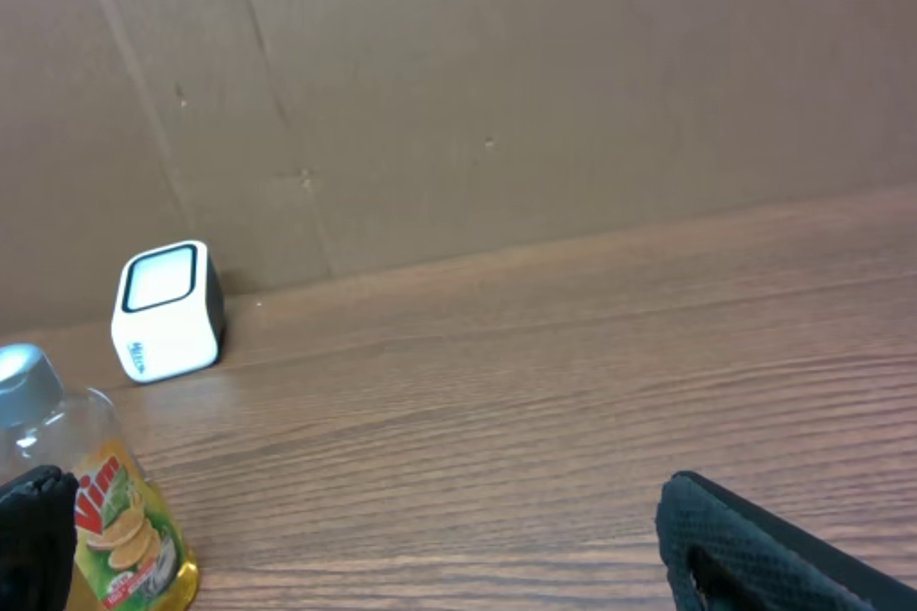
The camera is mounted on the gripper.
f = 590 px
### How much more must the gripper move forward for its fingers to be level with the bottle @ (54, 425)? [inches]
Roughly 5.3 inches

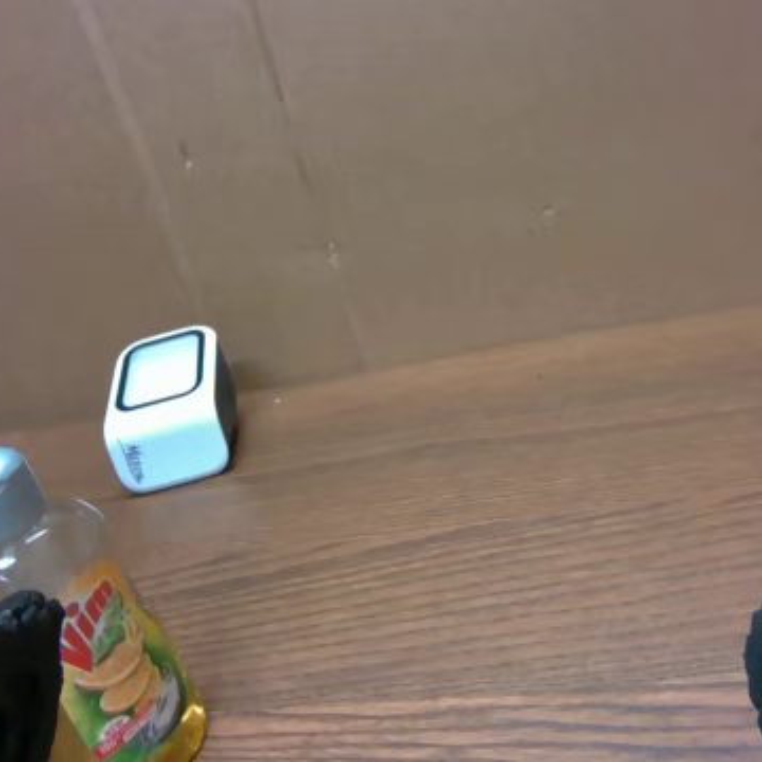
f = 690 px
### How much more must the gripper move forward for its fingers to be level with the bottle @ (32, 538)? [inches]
Roughly 5.3 inches

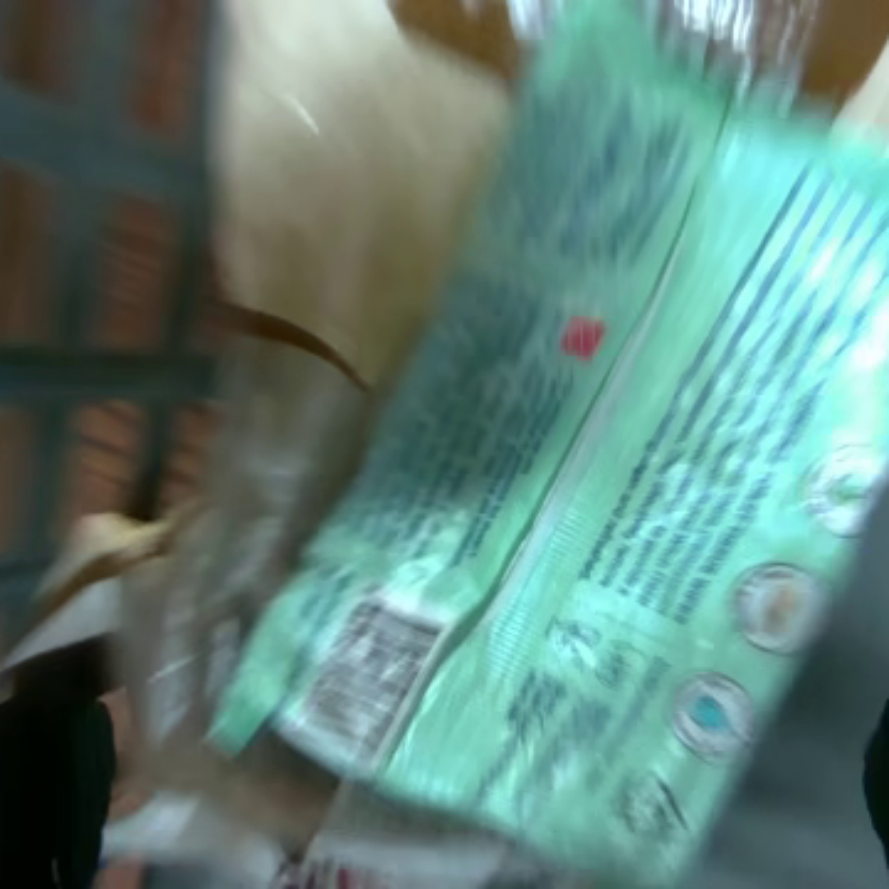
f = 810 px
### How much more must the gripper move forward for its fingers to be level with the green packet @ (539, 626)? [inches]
Roughly 0.8 inches

